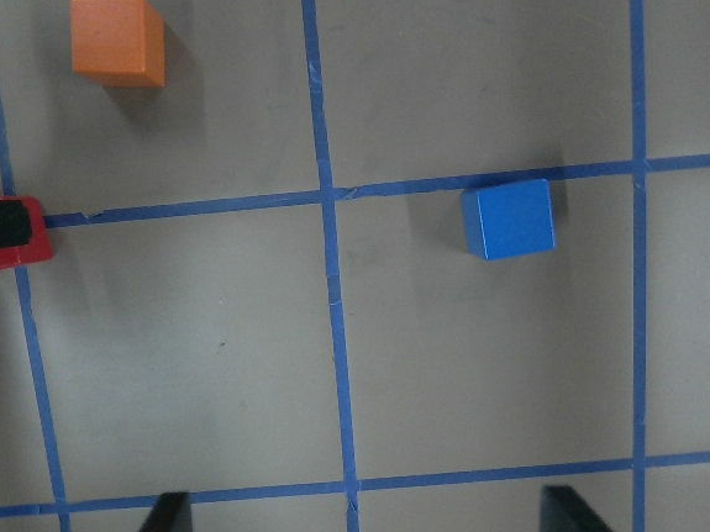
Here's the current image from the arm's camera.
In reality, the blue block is 6cm wide.
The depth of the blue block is 39cm.
